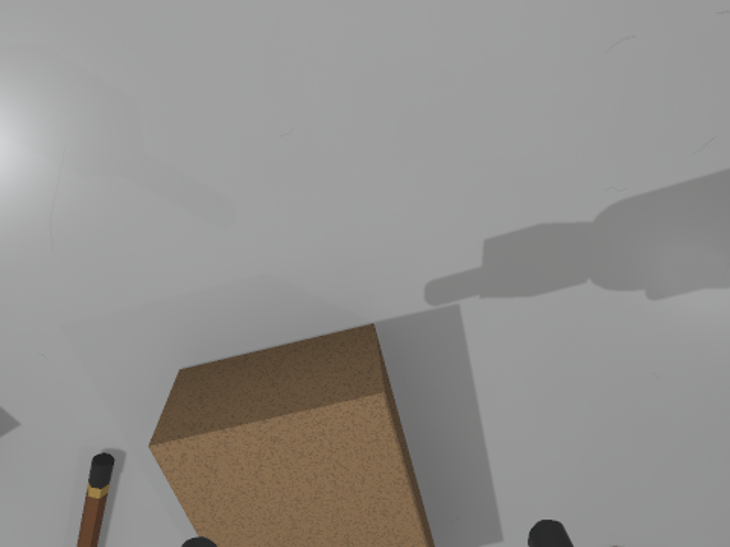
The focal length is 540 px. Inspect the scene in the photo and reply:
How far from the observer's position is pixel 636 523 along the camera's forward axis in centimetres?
27.3

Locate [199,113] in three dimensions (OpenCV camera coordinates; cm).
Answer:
(-5.3, -5.2, 17.3)

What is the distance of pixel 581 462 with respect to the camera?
0.25 m

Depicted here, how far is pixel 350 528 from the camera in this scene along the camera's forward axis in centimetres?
19.8

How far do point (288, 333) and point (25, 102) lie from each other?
0.12 m

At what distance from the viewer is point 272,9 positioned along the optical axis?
0.530ft

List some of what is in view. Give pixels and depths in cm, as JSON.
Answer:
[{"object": "box", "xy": [292, 448], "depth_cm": 18.0}]

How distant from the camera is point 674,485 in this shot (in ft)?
0.86

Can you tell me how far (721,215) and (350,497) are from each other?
16.9 cm

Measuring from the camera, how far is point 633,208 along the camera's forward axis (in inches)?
7.80

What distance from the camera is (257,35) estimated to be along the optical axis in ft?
0.54

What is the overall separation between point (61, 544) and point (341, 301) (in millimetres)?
188

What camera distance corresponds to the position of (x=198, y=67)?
0.548ft

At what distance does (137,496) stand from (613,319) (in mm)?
221

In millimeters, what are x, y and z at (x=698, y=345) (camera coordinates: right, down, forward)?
(137, 30, 227)
